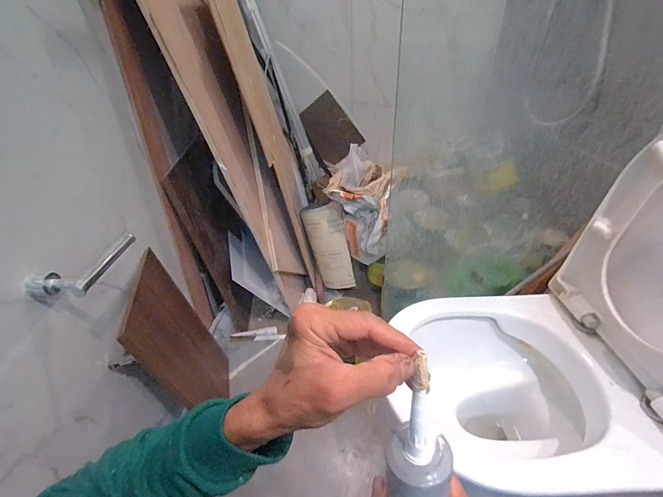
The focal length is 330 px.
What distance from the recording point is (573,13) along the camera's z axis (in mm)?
952

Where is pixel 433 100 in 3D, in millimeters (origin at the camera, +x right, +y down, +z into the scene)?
(465, -672, 1495)

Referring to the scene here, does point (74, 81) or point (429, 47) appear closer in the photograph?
point (74, 81)

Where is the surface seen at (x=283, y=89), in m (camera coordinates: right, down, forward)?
(-0.213, -0.699, 1.442)

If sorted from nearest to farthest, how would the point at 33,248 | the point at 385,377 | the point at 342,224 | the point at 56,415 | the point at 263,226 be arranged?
the point at 385,377 → the point at 56,415 → the point at 33,248 → the point at 263,226 → the point at 342,224

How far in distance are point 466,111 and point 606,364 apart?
48.28 inches

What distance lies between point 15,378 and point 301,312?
0.529 meters

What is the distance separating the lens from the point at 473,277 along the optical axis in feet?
3.352

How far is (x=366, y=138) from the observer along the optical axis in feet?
5.478

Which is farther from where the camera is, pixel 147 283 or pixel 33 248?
pixel 147 283

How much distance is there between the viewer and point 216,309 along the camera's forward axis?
3.912 ft

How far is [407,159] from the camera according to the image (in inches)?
60.79

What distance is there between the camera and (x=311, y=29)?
1.472 metres

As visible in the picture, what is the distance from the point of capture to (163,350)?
742 mm

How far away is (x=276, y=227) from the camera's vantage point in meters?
1.111

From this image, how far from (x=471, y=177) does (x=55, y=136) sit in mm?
1364

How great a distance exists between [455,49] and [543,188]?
0.911m

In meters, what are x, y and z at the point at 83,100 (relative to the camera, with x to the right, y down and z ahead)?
(-0.513, -0.306, 0.679)

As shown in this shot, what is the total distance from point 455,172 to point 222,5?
1.060 metres

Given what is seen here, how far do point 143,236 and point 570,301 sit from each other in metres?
1.019

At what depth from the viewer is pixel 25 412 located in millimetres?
490

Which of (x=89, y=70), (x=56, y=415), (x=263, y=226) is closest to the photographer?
(x=56, y=415)

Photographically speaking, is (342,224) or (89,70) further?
(342,224)
